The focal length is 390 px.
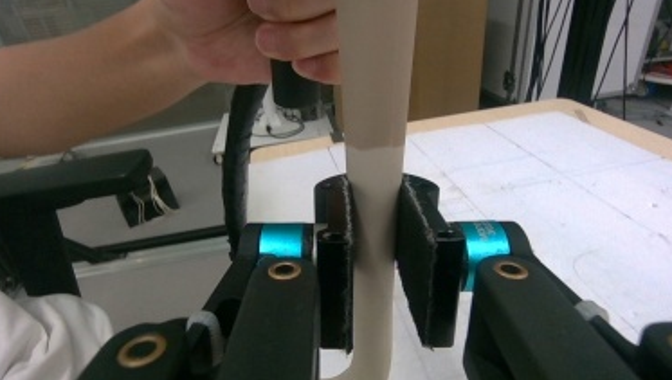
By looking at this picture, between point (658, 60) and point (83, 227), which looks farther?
point (658, 60)

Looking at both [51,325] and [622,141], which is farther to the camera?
[622,141]

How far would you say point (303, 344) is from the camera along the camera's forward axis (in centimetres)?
5.1

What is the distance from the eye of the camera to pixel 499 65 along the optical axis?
88.38 inches

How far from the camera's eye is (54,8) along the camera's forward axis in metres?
2.253

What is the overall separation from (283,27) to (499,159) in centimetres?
43.1

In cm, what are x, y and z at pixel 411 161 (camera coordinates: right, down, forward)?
(10.3, -3.9, 53.8)

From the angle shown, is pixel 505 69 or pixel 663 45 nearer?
pixel 505 69

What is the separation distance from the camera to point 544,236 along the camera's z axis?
14.49 inches

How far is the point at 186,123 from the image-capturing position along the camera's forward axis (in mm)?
2745

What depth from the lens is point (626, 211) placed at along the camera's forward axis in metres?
0.388

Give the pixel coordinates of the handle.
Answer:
[375, 96]

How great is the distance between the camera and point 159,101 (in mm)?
244

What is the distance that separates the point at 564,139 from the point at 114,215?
1931 millimetres

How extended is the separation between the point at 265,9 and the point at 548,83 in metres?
1.609

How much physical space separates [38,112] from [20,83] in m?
0.020

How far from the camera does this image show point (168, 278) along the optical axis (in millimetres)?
1394

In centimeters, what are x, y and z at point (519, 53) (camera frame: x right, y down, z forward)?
(96.5, -71.9, 206.1)
